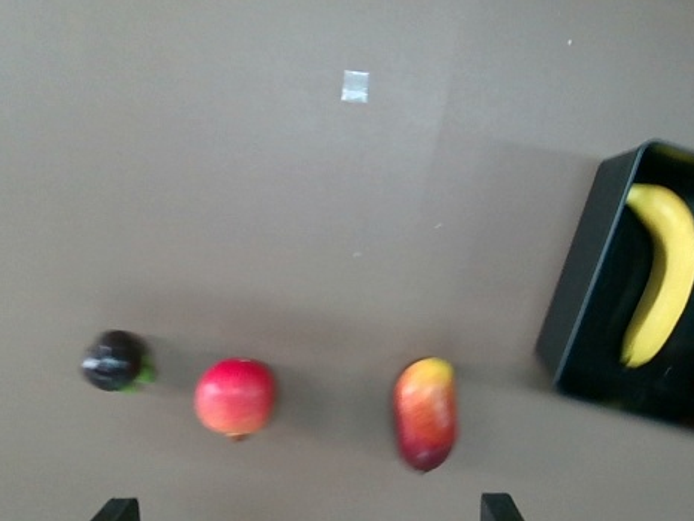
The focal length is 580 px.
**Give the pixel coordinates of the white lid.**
There isn't a white lid in this view.

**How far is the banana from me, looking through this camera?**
0.57 meters.

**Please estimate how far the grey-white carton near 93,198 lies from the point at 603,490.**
I don't see any grey-white carton in this image.

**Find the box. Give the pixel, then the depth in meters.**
581,285, 0.53 meters

